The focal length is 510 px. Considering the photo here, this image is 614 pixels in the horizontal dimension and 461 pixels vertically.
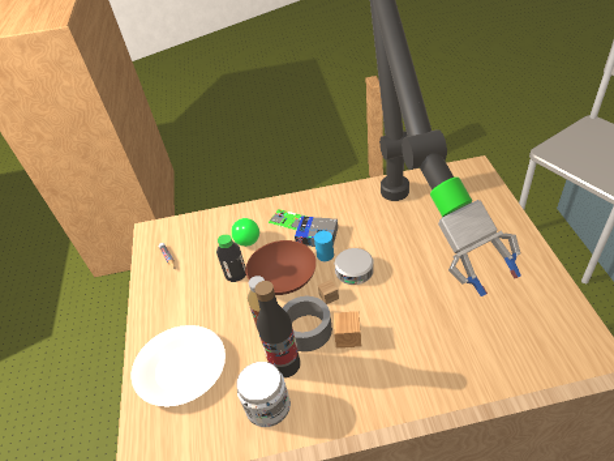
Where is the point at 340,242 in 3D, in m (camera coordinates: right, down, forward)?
(0.080, 0.030, 1.205)

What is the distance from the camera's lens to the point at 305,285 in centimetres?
112.0

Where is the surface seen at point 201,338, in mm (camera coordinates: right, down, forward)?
(-213, 221, 1033)

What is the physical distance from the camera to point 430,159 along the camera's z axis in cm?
85.3

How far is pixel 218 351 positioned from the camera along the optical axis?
1.000 metres

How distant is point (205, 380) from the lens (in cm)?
96.3

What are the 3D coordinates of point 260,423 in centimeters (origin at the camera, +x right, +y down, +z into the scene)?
(-8.3, 33.9, 87.4)

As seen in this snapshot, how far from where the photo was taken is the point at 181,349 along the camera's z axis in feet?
3.378

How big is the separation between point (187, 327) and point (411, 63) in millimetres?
669

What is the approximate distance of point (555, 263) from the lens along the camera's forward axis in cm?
108.2

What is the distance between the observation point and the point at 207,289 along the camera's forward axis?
1.146 metres

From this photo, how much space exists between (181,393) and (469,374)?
540 millimetres

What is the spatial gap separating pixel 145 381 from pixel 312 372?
31.9cm

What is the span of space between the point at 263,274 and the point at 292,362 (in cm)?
26.7

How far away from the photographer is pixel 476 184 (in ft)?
4.266

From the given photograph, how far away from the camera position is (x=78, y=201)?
2.184 m
